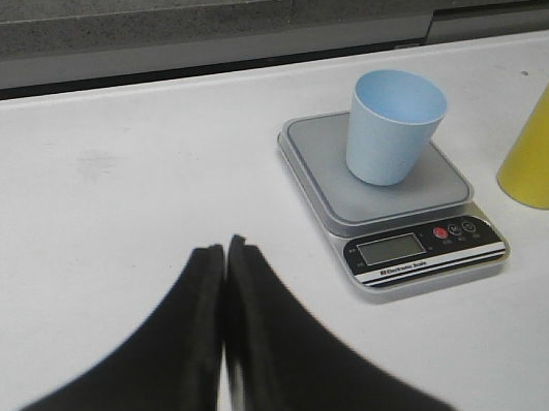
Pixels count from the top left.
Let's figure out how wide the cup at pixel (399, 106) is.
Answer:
around 68 mm
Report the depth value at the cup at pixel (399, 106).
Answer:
around 458 mm
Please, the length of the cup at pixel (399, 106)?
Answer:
around 100 mm
